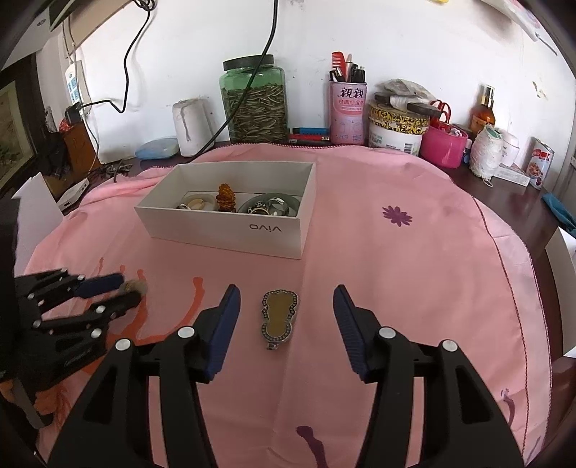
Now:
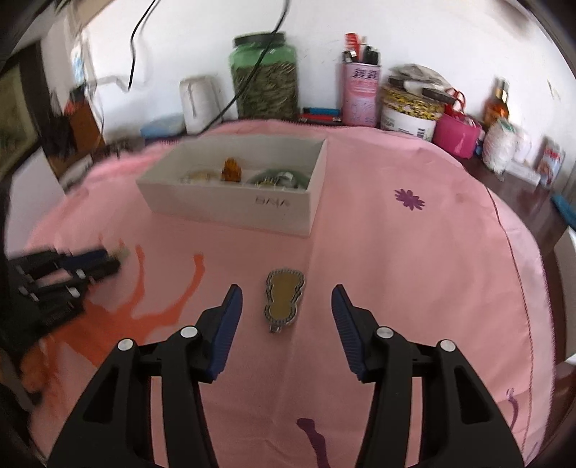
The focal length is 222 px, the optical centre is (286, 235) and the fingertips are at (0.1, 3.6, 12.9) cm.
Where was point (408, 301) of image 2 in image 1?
[399, 313]
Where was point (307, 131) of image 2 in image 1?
[297, 154]
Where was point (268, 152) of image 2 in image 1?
[260, 176]
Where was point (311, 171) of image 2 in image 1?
[301, 195]
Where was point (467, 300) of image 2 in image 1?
[458, 309]
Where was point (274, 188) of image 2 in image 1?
[267, 214]
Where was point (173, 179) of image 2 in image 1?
[170, 204]
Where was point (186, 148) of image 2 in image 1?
[181, 173]
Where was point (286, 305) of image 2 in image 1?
[281, 323]
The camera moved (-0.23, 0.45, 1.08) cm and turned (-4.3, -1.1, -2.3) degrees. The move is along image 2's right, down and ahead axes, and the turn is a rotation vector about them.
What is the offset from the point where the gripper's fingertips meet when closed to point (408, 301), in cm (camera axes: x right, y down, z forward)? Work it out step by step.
In image 1: (399, 313)
Lens distortion: too large to triangulate
Estimated depth: about 13.5 cm
Right of the camera: about 8.7 cm
Down from the camera: about 4.6 cm
Offset = (right, down, depth) - fingertips = (8.7, 4.6, 13.5) - (0.1, 3.6, 12.9) = (8.6, 1.0, 0.6) cm
Is that point where the fingertips would close? no
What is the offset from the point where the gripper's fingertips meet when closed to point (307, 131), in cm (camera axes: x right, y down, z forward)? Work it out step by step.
In image 1: (297, 154)
Lens distortion: small
Without the rotation = (297, 154) rotated by (4.3, 1.1, 2.3) degrees = (305, 135)
Disparity in y = 135 - 131 = 4 px, too small to triangulate
Estimated depth: about 29.8 cm
Right of the camera: about 3.2 cm
Down from the camera: about -15.2 cm
Offset = (right, down, depth) - fingertips = (3.2, -15.2, 29.8) - (0.1, 3.6, 12.9) = (3.1, -18.8, 16.9) cm
Is that point where the fingertips would close? no
